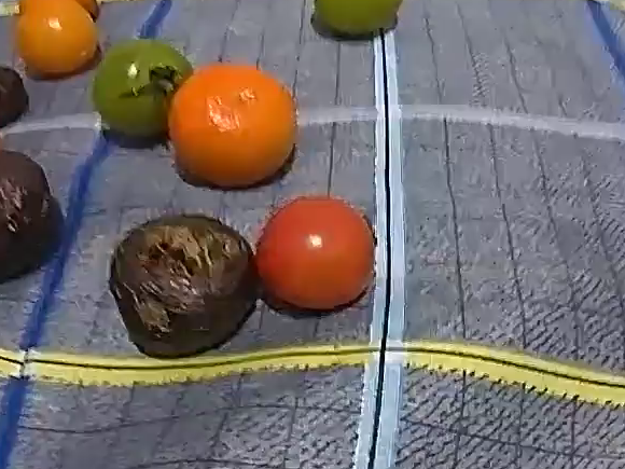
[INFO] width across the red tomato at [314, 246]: 3.1 centimeters.
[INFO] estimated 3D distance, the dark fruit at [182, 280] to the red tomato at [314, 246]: 3.5 centimeters.
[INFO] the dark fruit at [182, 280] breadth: 3.8 centimeters.
